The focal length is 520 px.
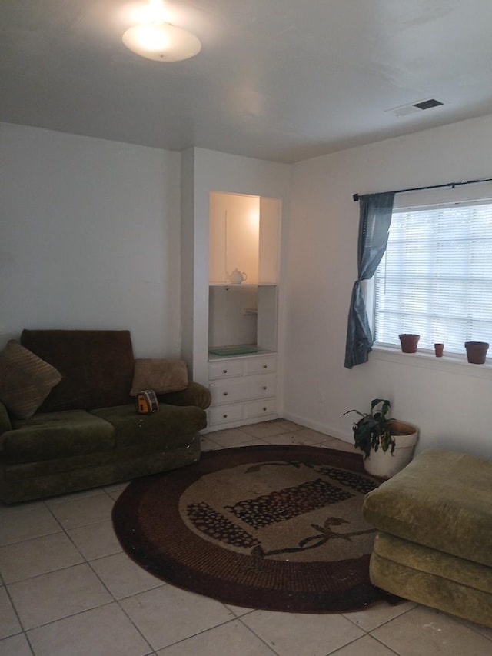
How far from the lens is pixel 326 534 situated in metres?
2.92

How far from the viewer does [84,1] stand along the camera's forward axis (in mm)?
2043

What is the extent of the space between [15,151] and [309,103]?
2.17 m

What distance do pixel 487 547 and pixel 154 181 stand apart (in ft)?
12.0

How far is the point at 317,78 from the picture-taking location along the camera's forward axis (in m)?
2.75

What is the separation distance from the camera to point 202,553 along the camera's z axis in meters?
2.70

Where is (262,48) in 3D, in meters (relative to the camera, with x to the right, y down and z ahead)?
(0.08, -1.30, 2.40)

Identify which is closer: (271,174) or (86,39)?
(86,39)

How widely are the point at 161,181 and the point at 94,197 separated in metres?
0.63

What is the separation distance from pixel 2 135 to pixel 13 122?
122 mm

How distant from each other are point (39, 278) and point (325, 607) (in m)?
3.03

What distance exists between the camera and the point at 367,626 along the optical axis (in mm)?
2186

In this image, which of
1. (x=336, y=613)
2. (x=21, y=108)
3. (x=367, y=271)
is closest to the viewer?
(x=336, y=613)

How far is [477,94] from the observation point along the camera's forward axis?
2982 millimetres

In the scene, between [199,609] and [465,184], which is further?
[465,184]

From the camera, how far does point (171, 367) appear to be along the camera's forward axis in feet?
13.5

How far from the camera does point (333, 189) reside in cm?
448

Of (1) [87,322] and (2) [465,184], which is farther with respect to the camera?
(1) [87,322]

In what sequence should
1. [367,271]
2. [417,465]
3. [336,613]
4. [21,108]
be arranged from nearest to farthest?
[336,613] < [417,465] < [21,108] < [367,271]

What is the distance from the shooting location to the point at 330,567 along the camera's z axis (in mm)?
2594

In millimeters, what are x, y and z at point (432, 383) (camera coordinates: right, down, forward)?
(1350, 401, 3746)

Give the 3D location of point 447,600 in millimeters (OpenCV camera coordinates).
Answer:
(857, 1160, 2205)

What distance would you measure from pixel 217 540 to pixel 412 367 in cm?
196
